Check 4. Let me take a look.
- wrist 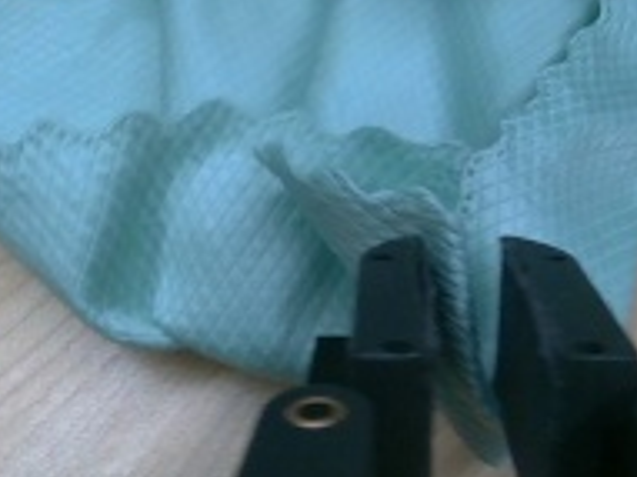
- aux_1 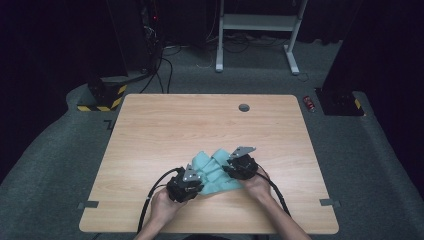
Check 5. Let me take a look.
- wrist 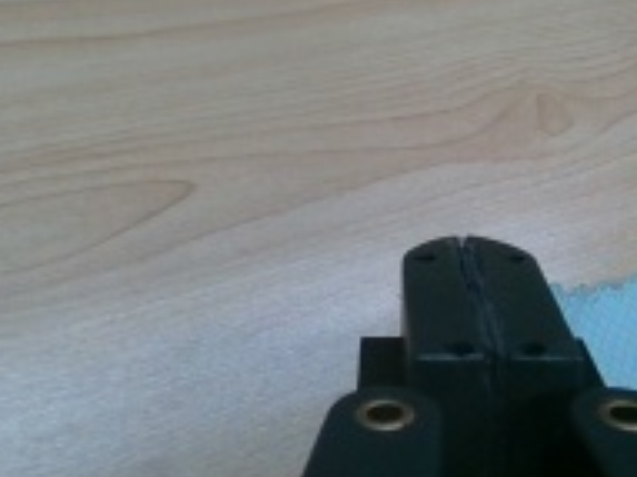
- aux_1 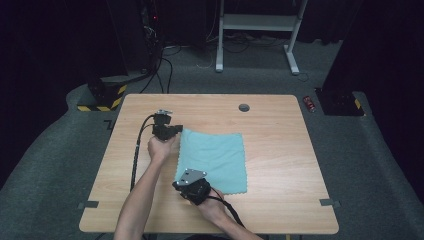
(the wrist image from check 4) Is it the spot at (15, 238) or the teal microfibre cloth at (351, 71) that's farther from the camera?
The teal microfibre cloth at (351, 71)
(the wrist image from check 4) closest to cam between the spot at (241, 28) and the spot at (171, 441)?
The spot at (171, 441)
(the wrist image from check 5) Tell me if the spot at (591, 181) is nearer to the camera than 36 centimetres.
Yes
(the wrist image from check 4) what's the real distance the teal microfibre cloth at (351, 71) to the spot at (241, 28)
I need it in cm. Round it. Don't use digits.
Three centimetres
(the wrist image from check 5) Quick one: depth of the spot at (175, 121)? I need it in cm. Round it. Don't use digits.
Eighteen centimetres
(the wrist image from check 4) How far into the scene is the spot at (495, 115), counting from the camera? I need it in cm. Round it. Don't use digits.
Fifteen centimetres
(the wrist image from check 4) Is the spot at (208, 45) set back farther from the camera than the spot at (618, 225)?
Yes
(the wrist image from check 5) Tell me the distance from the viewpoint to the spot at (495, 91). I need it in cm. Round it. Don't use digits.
Twenty-one centimetres
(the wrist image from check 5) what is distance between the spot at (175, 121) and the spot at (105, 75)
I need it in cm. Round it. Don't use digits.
Two centimetres
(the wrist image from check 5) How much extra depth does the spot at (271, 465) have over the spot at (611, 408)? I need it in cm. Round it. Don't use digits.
Seven centimetres
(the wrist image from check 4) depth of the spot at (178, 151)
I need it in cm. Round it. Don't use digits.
Thirteen centimetres
